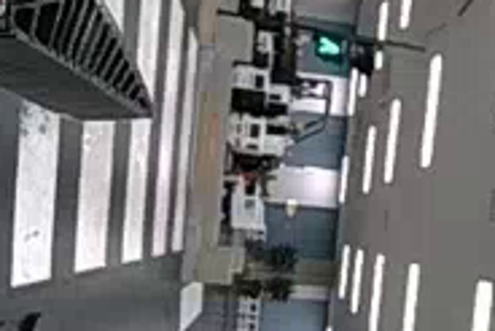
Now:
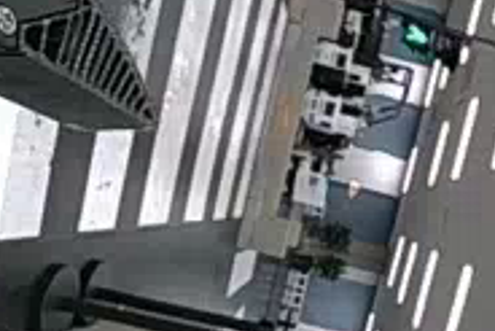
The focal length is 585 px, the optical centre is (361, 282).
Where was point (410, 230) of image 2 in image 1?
[353, 238]
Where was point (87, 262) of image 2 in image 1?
[25, 317]
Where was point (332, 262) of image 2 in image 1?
[280, 283]
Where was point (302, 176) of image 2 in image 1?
[237, 201]
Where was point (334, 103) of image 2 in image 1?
[259, 125]
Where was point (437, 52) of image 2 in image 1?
[351, 61]
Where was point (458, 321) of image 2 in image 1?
[413, 319]
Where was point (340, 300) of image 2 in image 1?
[295, 319]
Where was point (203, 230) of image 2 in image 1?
[143, 268]
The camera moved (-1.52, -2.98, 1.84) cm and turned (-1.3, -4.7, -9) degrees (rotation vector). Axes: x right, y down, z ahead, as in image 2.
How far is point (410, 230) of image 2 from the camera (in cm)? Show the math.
Match in image 1: (353, 238)
Lens distortion: small
Without the rotation = (353, 238) rotated by (1.3, 4.7, 9) degrees = (409, 228)
Disparity in y = 228 - 230 = -2 px, too small to triangulate
Estimated depth ≈ 1023.0 cm
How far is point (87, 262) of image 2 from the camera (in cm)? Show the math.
Match in image 1: (25, 317)
Lens distortion: small
Without the rotation = (25, 317) rotated by (1.3, 4.7, 9) degrees = (86, 255)
Disparity in y = 255 - 262 = -7 px, too small to triangulate
Estimated depth ≈ 249.2 cm
